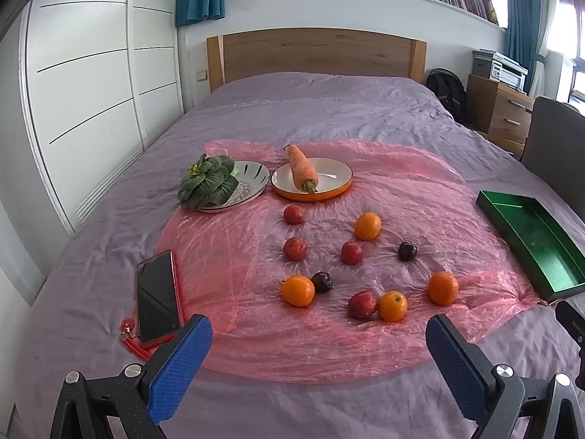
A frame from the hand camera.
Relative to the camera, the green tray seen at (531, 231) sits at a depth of four hundred twenty-two millimetres.
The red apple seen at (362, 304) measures thirty-eight millimetres across.
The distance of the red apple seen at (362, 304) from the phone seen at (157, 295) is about two hundred eighty-one millimetres.
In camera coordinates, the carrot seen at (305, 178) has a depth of four hundred sixty-five millimetres.
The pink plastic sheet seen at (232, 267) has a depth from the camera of three hundred thirty-nine millimetres.
